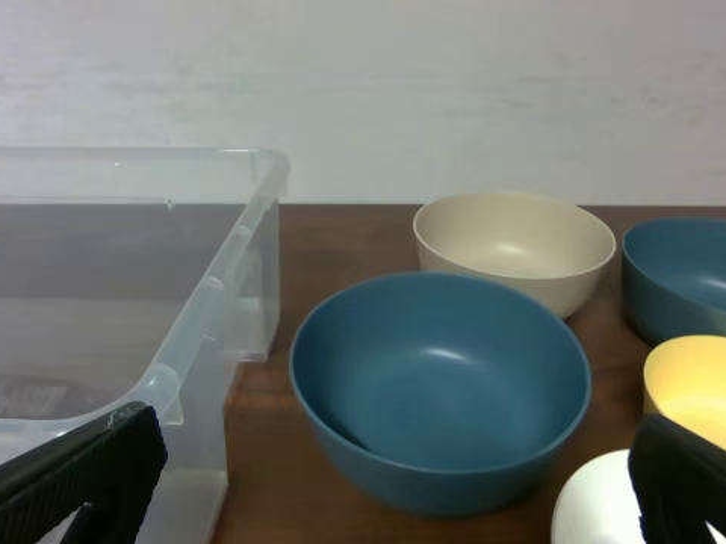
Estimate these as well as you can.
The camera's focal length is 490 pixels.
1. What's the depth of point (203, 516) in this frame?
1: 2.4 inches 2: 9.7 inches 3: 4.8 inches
2
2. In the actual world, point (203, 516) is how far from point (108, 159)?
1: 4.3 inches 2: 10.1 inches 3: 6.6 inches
2
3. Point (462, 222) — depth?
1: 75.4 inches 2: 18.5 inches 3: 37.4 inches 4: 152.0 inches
2
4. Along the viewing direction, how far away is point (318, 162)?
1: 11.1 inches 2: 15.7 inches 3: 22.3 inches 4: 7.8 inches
3
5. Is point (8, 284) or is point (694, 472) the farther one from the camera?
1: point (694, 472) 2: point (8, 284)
2
